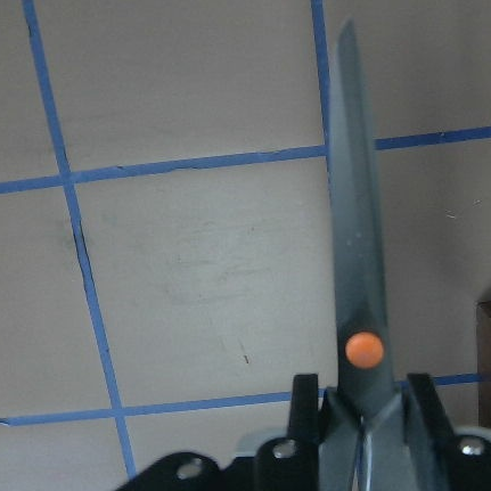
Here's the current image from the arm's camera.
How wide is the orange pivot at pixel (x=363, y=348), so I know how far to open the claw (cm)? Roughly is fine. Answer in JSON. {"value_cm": 1}
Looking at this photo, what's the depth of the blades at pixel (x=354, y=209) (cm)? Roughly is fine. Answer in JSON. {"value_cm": 13}
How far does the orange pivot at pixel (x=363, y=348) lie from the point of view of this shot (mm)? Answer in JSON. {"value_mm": 141}
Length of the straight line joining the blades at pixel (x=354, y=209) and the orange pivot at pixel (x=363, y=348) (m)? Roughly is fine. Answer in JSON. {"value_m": 0.04}
